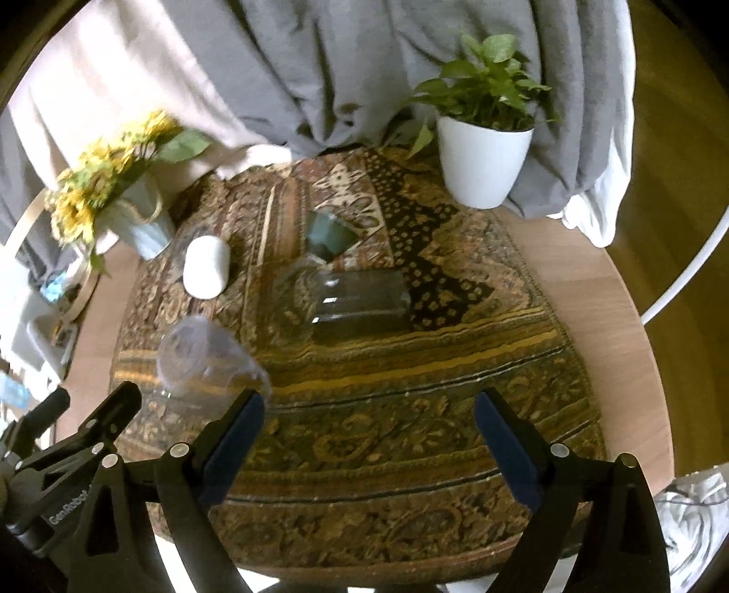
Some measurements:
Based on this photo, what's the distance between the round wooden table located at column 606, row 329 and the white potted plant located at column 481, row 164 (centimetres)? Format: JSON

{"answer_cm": 28.3}

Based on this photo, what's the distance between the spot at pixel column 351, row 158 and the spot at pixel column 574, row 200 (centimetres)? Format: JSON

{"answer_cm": 41.4}

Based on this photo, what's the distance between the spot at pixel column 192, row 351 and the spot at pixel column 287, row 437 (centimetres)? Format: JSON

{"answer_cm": 13.3}

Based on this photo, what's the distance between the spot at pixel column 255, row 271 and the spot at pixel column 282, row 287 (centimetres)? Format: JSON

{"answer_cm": 6.0}

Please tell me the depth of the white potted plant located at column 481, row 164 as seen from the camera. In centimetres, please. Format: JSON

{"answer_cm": 32.5}

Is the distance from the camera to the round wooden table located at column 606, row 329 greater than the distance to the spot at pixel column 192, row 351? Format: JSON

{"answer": true}

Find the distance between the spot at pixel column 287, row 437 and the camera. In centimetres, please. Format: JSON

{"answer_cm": 25.6}

